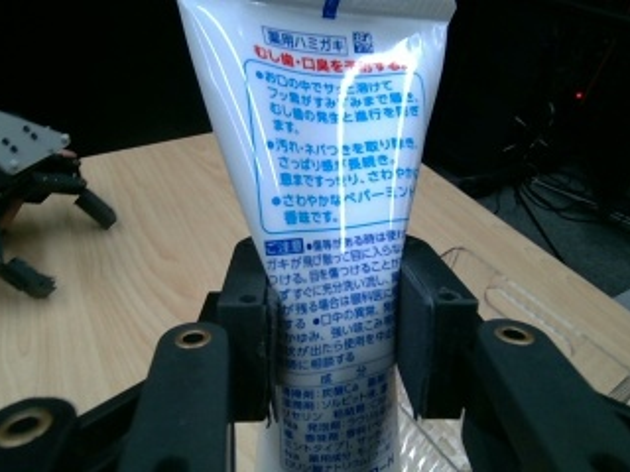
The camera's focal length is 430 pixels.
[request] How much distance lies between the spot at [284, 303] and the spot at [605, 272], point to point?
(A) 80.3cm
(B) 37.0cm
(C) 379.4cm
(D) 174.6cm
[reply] (D) 174.6cm
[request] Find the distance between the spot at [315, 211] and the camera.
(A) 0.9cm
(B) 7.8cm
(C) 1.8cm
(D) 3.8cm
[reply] (B) 7.8cm
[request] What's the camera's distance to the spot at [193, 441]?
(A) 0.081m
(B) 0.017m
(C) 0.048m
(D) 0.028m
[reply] (C) 0.048m
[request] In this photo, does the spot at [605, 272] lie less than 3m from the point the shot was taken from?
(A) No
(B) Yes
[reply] (B) Yes
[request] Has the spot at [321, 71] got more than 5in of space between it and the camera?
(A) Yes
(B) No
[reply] (B) No
